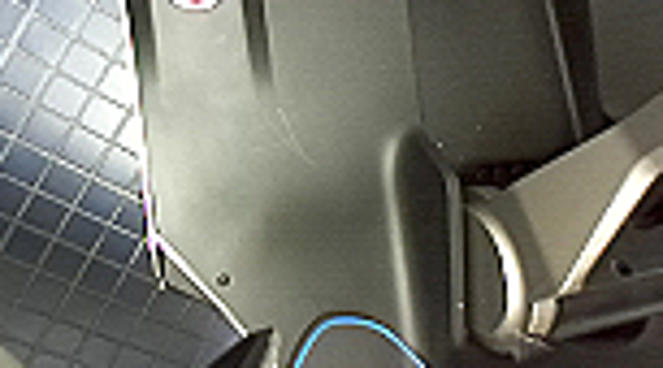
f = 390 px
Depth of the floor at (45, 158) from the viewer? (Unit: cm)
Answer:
52.5
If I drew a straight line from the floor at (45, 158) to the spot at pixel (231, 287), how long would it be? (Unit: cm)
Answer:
40.7
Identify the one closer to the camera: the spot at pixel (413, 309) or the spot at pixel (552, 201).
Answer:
spot at pixel (552, 201)
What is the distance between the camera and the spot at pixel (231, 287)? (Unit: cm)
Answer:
29.2
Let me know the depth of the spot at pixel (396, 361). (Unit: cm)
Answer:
32.2
